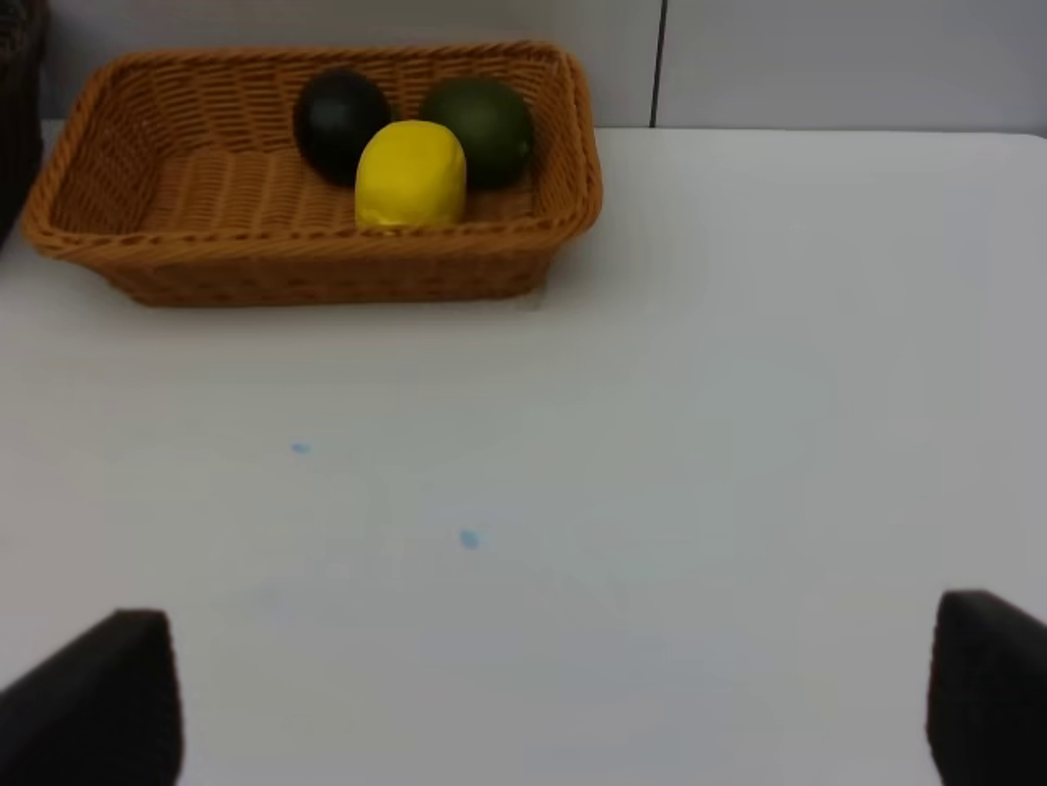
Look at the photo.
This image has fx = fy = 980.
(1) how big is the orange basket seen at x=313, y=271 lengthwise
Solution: about 29.1cm
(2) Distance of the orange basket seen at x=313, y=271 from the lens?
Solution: about 50.5cm
